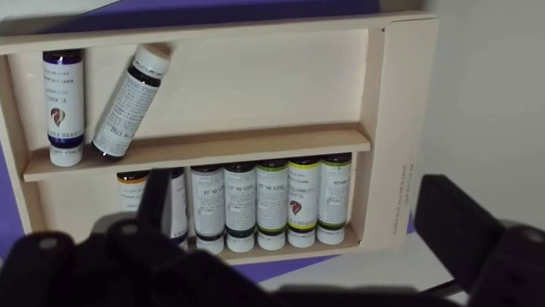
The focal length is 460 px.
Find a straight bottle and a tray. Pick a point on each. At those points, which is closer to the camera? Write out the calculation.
Straight bottle: at (65, 96), depth ≈ 28.6 cm
Tray: at (398, 128), depth ≈ 32.1 cm
Compare the depths: 28.6 < 32.1
Closer to the camera: straight bottle
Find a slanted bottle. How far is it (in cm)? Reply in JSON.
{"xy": [131, 102], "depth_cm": 29.7}
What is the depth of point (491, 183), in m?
0.39
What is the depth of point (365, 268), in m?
0.42
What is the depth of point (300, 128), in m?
0.34
